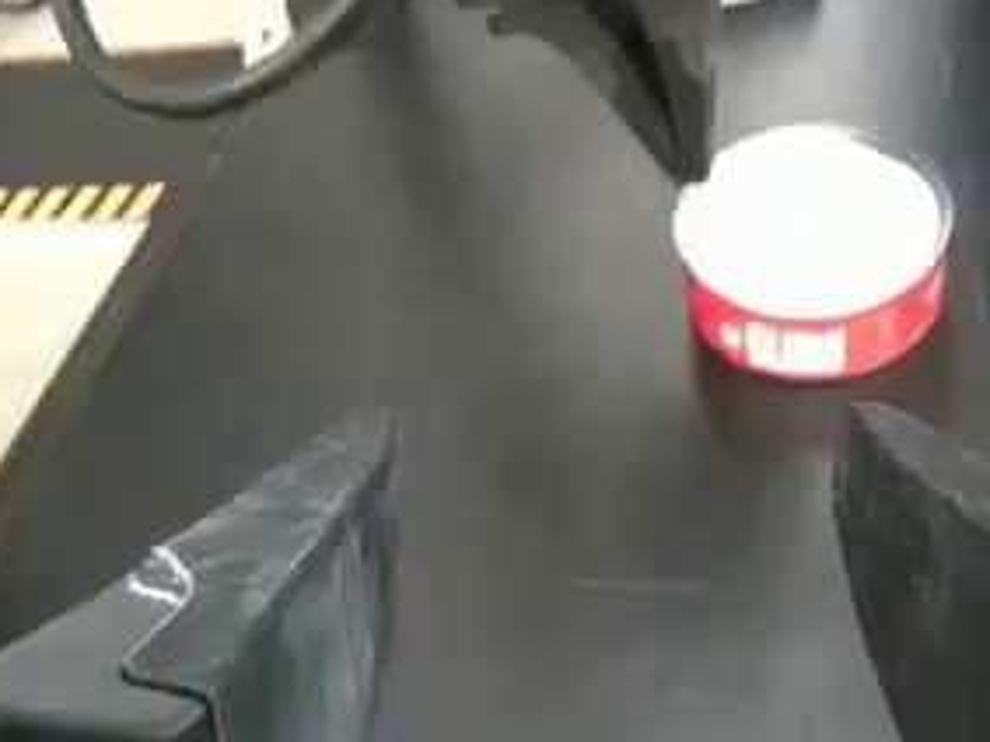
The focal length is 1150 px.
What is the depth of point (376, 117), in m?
0.512
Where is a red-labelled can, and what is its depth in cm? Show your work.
Position in the image: (816, 222)
Endpoints: (680, 253), (942, 253)
Apparent size = 942 - 680 = 262 px
Actual size ≈ 7.8 cm
Distance from the camera = focal length * actual size / apparent size = 1150 * 7.8 / 262 = 34.2 cm
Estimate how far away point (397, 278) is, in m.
0.431
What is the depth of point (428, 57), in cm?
53.7
